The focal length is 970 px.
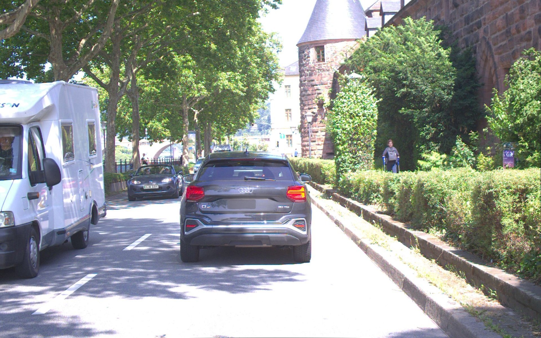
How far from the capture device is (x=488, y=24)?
35.9m

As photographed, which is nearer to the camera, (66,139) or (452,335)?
(452,335)

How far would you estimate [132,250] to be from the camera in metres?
15.0

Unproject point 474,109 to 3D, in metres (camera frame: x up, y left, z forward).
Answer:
(2.06, -7.60, 35.69)

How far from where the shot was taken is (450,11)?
42.6m

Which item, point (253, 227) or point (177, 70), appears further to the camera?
point (177, 70)

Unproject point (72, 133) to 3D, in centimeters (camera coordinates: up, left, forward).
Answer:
(46, 275, 1357)

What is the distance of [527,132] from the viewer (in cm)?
2464

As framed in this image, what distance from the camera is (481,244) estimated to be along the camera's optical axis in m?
10.4

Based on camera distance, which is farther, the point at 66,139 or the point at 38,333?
the point at 66,139

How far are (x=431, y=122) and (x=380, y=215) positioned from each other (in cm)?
1903

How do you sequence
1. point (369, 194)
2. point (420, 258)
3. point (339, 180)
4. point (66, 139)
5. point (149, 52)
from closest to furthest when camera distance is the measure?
point (420, 258)
point (66, 139)
point (369, 194)
point (339, 180)
point (149, 52)

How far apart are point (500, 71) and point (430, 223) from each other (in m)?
23.5

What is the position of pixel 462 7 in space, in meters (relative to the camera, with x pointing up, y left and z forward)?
(6.53, -8.05, 40.09)

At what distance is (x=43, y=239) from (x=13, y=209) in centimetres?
71

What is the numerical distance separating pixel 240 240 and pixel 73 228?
8.85 feet

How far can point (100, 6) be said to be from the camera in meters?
45.3

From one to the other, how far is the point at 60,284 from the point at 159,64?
61928mm

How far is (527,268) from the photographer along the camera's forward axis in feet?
29.6

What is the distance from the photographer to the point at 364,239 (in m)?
15.4

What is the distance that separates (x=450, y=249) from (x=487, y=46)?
26218 mm

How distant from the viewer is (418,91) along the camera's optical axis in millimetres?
36577

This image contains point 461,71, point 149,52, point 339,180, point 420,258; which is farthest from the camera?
point 149,52
